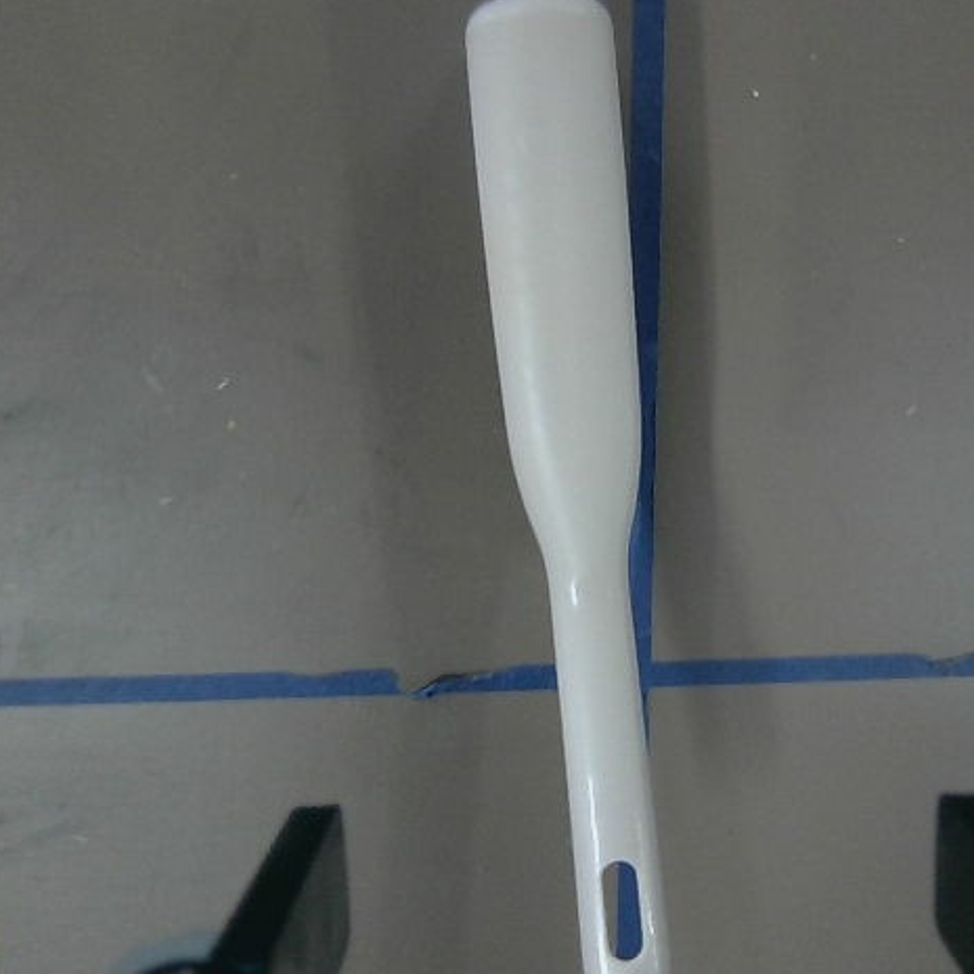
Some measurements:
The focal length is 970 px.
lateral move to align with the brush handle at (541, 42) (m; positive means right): -0.018
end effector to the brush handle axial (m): 0.104
